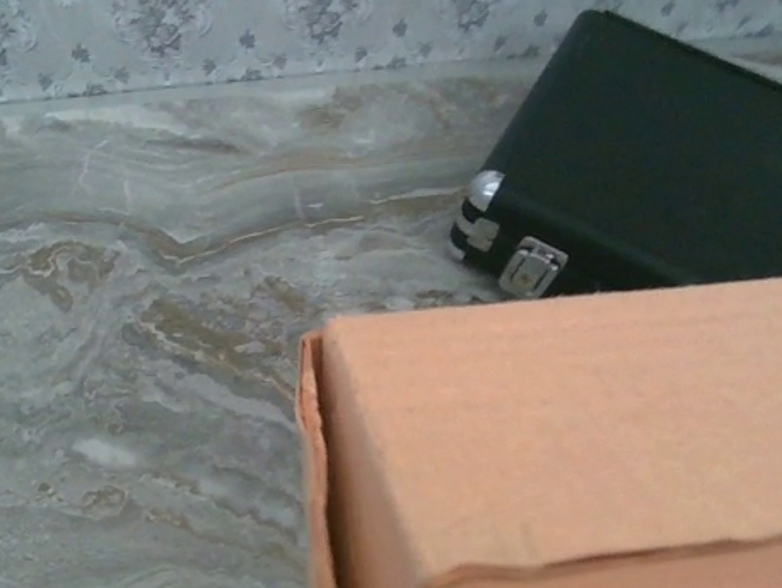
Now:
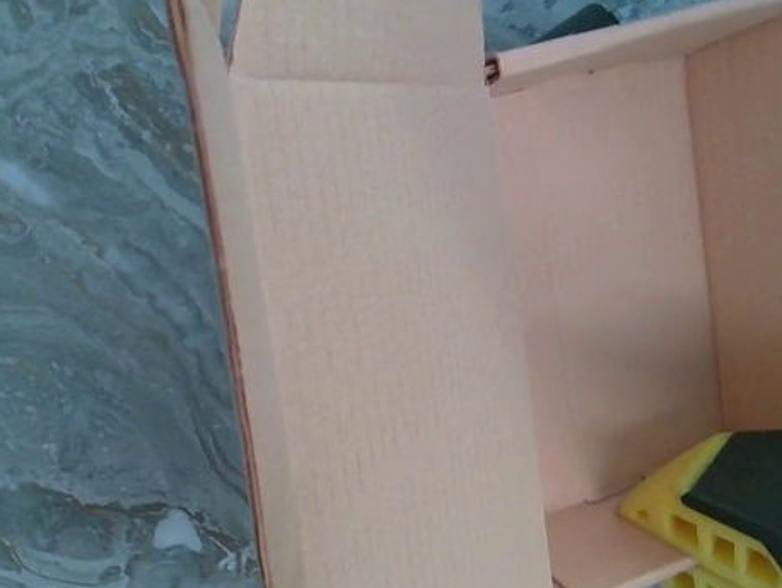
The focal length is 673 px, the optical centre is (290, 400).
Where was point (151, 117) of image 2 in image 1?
[197, 335]
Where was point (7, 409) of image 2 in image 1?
out of view
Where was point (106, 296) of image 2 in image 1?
[213, 528]
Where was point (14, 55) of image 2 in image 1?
[67, 338]
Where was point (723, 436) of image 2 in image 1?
moved
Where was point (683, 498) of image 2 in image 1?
moved
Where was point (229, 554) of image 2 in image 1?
out of view
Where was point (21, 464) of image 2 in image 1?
out of view
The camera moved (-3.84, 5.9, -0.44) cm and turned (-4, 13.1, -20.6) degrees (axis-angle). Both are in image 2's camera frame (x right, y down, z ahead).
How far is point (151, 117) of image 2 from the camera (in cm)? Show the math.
Same point in image 1: (197, 335)
Lens distortion: small
Without the rotation = (197, 335) rotated by (4, -13.1, 20.6) degrees = (74, 224)
Shift in y = 224 - 117 = 107 px
Pixels from centre = 224 - 400 = -176 px
Depth = (focal length × move down - pixels from centre × move ahead) / shift = (673 × 5.9 - (-176) × (-0.44)) / 107 = (3970.7 - 77.44) / 107 = 3893.26 / 107 = 36.4 cm
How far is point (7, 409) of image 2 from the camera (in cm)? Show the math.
Same point in image 1: out of view, so can't triangulate
Depth ≈ 28.1 cm
